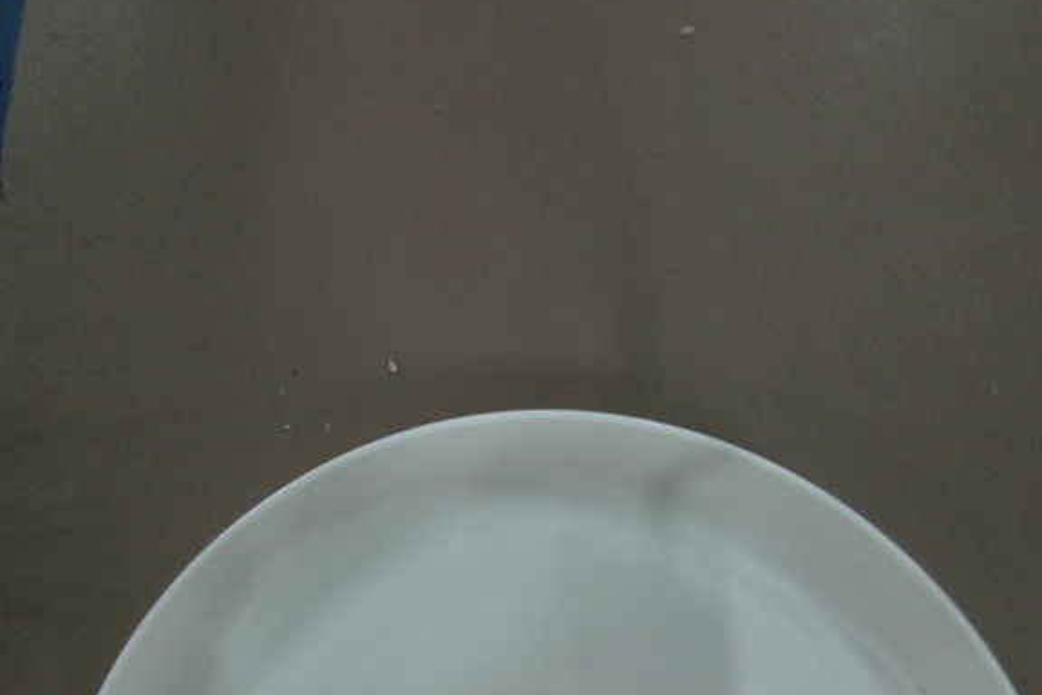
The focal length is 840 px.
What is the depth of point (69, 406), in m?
0.18
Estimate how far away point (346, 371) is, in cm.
18.4
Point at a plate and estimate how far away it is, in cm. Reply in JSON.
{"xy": [337, 625], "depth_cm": 16.9}
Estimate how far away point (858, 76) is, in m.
0.19
